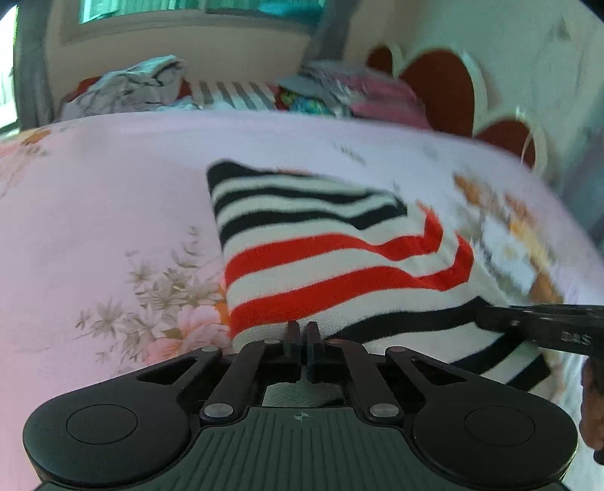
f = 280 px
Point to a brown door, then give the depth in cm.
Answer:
not in the image
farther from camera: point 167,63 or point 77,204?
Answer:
point 167,63
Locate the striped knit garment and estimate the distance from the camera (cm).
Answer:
321,257, 18.0 centimetres
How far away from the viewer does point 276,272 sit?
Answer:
16.8 centimetres
